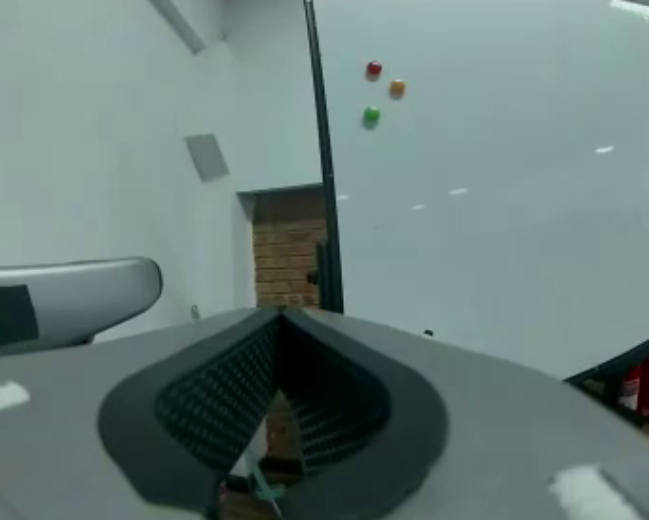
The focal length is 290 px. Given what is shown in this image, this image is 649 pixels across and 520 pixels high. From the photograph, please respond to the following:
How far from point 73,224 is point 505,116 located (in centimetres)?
101.0

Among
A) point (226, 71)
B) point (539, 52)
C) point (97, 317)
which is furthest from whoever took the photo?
point (226, 71)

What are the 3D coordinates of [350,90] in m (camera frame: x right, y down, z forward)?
(0.054, -0.311, 0.468)

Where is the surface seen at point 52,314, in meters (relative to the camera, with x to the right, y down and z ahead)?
(-0.095, 0.027, 0.080)

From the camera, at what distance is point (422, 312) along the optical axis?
47.9cm

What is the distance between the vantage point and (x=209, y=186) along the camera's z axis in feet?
3.869

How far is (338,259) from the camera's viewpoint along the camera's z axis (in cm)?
48.0

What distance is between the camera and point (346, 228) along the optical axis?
1.573 feet

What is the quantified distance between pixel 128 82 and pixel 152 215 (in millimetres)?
468

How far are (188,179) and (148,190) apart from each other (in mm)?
261

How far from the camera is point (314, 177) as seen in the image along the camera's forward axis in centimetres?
120.7

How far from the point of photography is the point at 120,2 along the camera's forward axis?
558 mm

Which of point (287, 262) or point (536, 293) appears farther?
point (287, 262)

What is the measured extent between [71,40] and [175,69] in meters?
0.534

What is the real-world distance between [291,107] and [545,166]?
3.518 ft

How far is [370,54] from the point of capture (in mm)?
463

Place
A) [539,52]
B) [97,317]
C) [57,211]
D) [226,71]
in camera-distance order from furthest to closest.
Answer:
[226,71]
[57,211]
[539,52]
[97,317]

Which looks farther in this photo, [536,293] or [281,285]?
[281,285]

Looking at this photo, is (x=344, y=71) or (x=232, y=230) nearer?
(x=344, y=71)

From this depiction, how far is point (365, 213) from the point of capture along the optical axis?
0.477 meters

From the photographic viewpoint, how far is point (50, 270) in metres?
0.080

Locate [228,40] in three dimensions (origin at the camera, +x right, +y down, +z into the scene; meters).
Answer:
(-0.518, -1.164, 1.186)

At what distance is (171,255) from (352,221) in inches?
31.27
